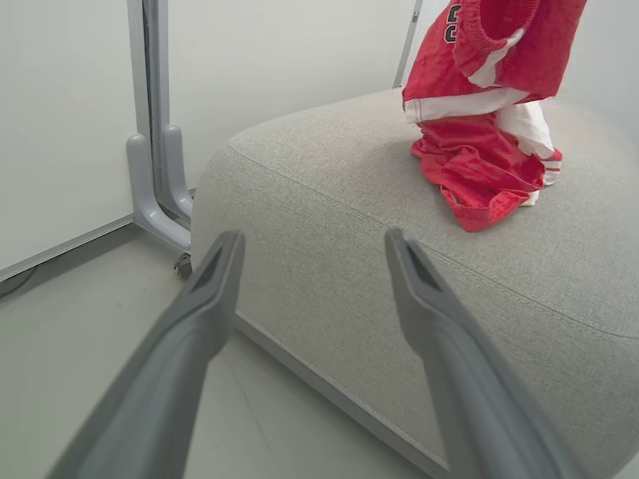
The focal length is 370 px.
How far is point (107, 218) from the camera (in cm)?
69.9
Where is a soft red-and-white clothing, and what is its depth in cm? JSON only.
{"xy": [491, 60], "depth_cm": 31.0}
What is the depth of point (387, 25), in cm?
129.0
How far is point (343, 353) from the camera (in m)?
0.423
